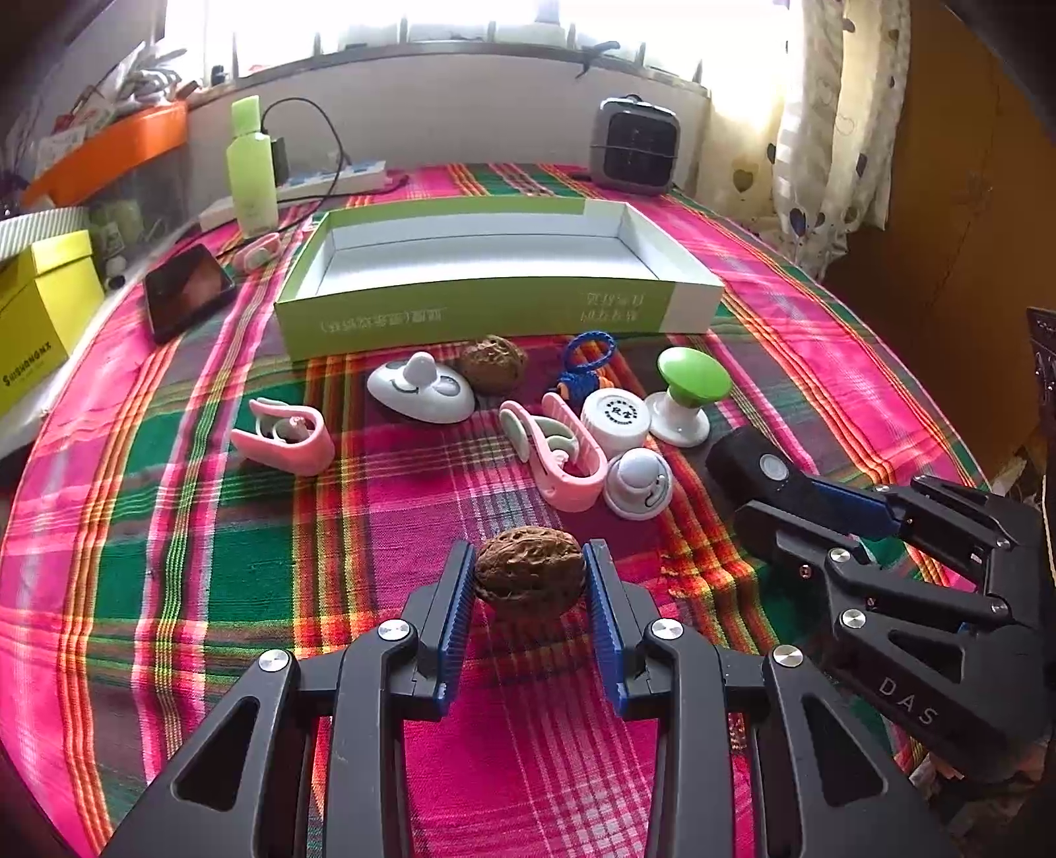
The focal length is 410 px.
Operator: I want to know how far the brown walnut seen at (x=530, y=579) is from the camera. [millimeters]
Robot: 101 millimeters.
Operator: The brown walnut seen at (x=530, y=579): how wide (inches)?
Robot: 1.2 inches.
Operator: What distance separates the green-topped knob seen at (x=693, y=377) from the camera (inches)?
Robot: 6.0 inches.
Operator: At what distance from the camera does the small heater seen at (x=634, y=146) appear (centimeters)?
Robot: 39.8 centimeters.
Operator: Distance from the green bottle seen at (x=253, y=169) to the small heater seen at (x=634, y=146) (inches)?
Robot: 17.3 inches.
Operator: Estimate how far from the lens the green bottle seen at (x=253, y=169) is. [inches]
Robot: 10.0 inches.
